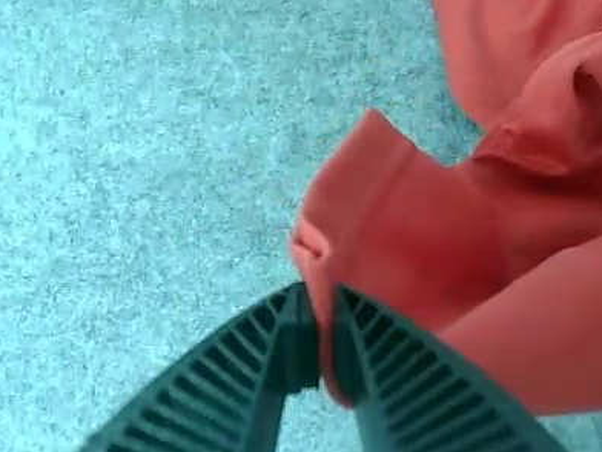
Operator: Where along the depth axis is the surface at (180,305), counting from the camera, in centimetres?
Robot: 32.6 centimeters.
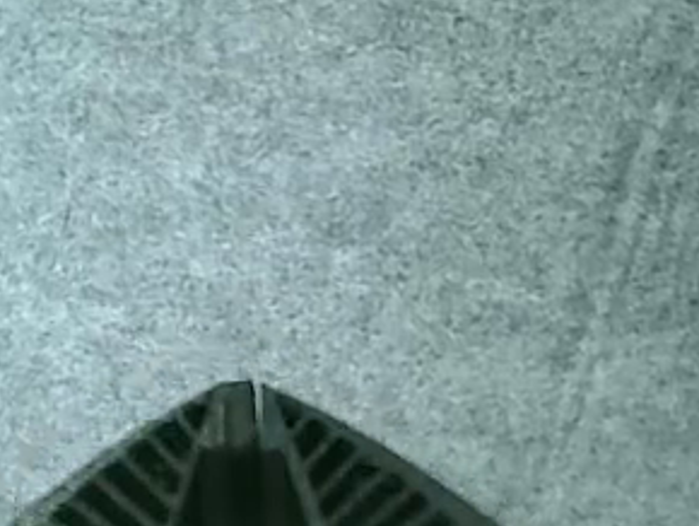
Operator: Where along the depth axis is the surface at (256,32), counting from the camera, in centimetres?
Robot: 29.1 centimeters.
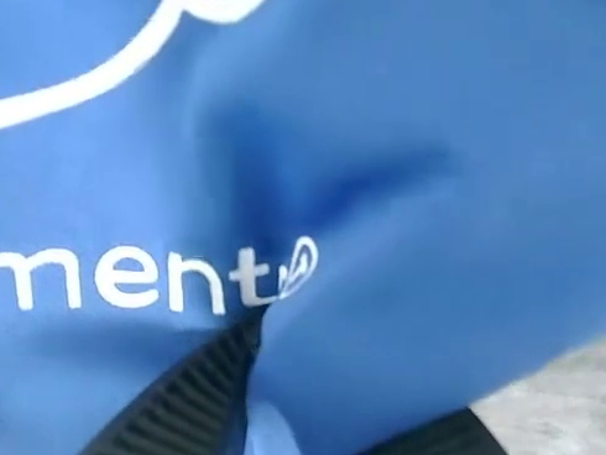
Operator: Where along the depth axis is the surface at (384,97), counting from the camera, in centimetres?
Robot: 9.9 centimeters.
